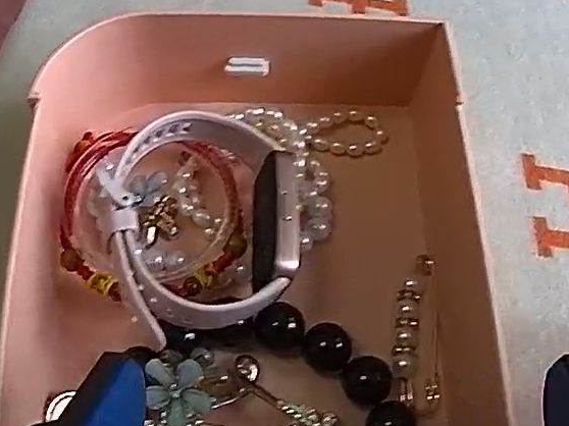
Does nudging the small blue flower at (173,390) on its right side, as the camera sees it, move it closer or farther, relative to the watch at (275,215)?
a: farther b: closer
a
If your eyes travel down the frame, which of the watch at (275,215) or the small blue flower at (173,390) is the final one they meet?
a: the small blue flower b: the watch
a
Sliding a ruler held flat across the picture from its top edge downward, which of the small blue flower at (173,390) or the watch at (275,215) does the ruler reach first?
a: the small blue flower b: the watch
b
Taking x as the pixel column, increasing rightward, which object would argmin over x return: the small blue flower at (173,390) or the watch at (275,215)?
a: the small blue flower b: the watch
a
